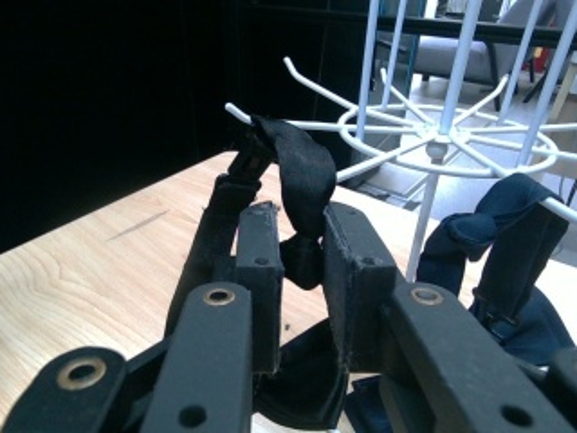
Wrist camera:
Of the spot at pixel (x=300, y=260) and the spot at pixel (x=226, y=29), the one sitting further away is the spot at pixel (x=226, y=29).
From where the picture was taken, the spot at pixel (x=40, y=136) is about 93.8 centimeters away.
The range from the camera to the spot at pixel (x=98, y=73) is 102.2 centimeters.
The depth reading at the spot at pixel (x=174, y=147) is 135.4 centimeters.
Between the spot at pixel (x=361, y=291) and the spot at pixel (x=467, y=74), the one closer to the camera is the spot at pixel (x=361, y=291).
